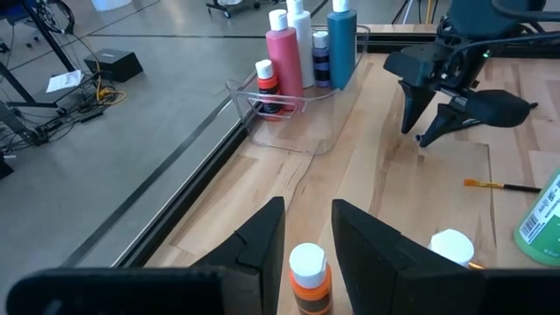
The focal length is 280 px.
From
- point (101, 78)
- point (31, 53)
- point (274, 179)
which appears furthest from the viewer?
point (31, 53)

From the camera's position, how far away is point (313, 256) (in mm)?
208

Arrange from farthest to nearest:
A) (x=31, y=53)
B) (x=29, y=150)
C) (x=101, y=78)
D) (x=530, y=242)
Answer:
(x=31, y=53) → (x=101, y=78) → (x=29, y=150) → (x=530, y=242)

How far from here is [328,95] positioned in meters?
0.369

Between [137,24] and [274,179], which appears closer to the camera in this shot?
[274,179]

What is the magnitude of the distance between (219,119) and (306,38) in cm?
168.5

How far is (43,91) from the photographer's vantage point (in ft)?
9.034

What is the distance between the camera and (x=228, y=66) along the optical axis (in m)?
2.754

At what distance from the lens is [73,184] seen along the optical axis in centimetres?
183.0

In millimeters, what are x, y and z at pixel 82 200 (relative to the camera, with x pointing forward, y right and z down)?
(1698, -1209, 246)

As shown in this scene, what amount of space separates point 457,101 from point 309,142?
0.203 meters

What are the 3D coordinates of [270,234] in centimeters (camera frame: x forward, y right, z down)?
(7.5, -0.3, 1.9)

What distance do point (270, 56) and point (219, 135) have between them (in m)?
1.562

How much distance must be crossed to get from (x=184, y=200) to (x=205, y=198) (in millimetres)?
29

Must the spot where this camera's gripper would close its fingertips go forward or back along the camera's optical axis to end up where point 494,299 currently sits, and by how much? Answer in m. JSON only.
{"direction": "back", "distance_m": 0.074}

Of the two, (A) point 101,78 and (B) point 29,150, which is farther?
(A) point 101,78

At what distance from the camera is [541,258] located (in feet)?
0.879

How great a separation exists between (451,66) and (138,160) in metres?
1.956

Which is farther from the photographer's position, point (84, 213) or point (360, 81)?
point (84, 213)

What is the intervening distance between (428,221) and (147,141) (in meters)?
2.082

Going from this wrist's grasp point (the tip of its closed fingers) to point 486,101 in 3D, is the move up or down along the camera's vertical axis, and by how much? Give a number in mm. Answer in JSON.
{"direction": "up", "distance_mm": 88}

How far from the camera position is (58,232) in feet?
5.074

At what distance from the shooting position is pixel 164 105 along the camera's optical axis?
7.829 ft

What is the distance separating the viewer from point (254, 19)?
11.887ft

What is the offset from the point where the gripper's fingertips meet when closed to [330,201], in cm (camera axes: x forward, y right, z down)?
(25.6, 5.1, 3.4)

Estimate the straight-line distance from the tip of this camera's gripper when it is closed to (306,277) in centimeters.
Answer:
11.2

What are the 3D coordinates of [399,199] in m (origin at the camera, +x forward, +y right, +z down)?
(0.352, 0.145, 0.048)
